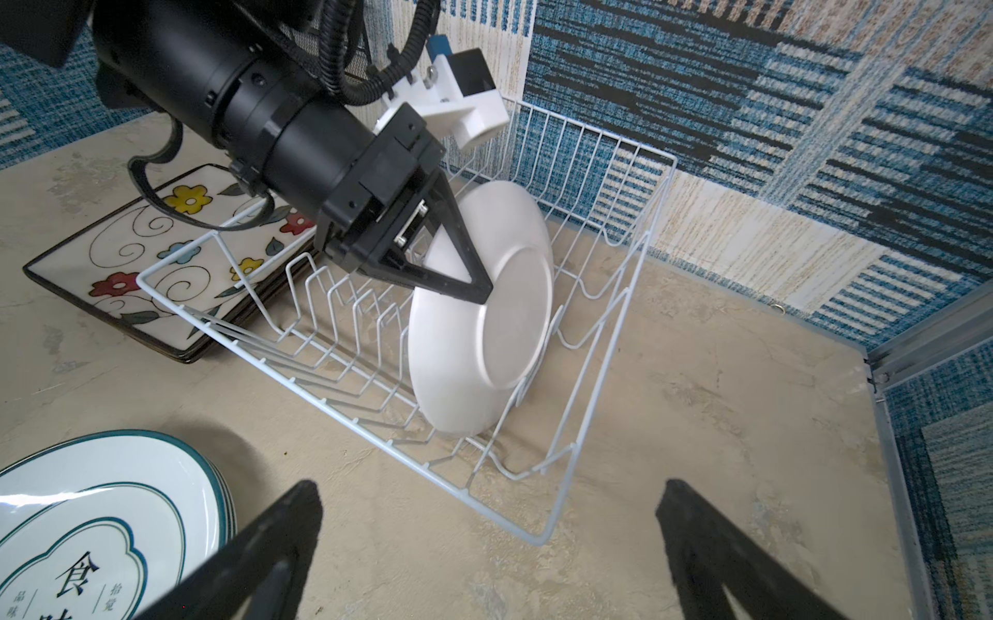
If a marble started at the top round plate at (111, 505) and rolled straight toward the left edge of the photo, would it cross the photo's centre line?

no

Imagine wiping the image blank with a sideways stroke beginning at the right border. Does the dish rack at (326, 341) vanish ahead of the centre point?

no

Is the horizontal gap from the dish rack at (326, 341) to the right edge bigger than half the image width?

yes

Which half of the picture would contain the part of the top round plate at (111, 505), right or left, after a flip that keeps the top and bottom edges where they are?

right

